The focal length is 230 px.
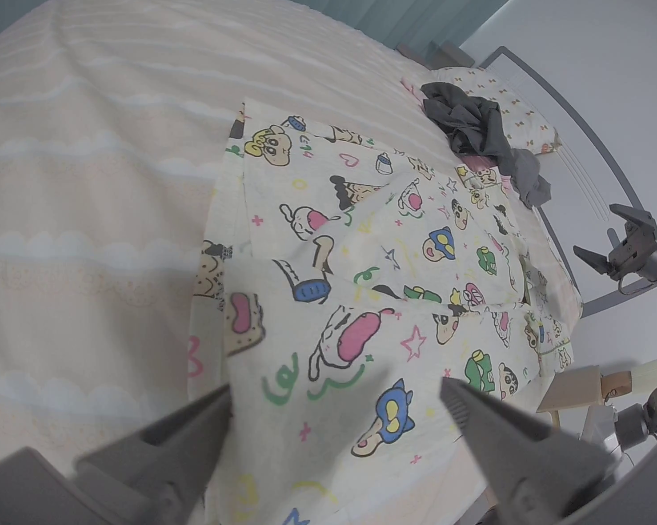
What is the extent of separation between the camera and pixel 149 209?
115 mm

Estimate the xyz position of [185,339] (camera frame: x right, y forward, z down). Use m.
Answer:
(-0.072, 0.102, 0.038)

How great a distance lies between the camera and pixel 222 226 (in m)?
0.14

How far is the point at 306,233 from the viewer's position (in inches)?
6.49

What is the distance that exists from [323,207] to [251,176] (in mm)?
60

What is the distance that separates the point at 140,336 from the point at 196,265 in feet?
0.15

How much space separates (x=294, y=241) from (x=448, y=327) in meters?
0.14

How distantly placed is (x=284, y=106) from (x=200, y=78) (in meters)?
0.10

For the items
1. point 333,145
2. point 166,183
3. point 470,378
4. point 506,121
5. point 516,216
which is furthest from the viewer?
point 506,121

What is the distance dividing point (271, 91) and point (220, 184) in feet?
0.55

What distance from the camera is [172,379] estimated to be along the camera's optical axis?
0.09 m

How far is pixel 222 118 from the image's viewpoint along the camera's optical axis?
0.18 metres

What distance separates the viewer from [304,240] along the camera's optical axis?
0.532 ft

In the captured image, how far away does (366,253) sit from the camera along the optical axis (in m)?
0.18

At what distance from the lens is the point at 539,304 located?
372 mm

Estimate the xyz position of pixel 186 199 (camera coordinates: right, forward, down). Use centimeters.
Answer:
(-9.2, 13.4, -4.0)

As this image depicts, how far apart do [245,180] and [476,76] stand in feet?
4.65

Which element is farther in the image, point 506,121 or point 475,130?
point 506,121

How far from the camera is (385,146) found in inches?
10.68

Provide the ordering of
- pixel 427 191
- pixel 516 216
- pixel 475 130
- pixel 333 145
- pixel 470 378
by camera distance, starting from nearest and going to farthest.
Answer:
pixel 470 378, pixel 333 145, pixel 427 191, pixel 475 130, pixel 516 216

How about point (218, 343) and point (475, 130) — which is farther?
point (475, 130)

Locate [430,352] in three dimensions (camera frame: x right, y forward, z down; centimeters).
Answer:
(7.3, 14.9, 6.5)

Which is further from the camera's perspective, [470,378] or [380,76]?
[380,76]
